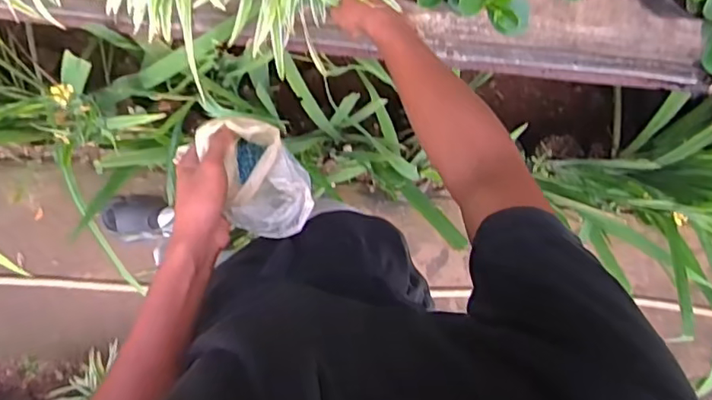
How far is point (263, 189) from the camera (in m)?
0.58
